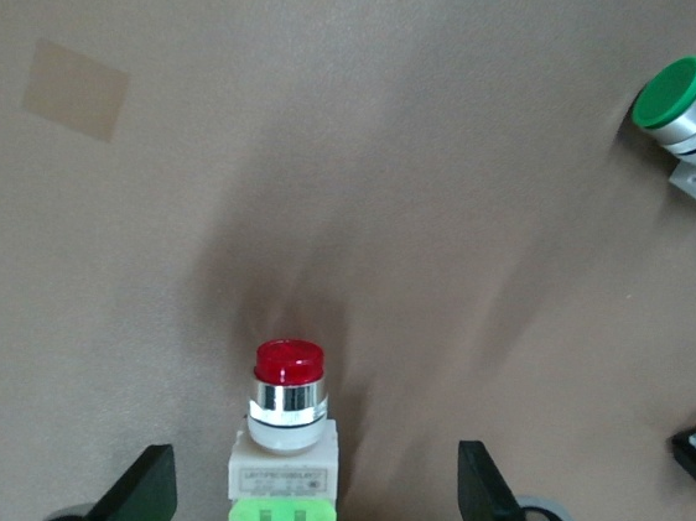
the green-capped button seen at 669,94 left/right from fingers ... 4 in to the right
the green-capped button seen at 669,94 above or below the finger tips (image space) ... above
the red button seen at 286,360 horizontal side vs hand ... left
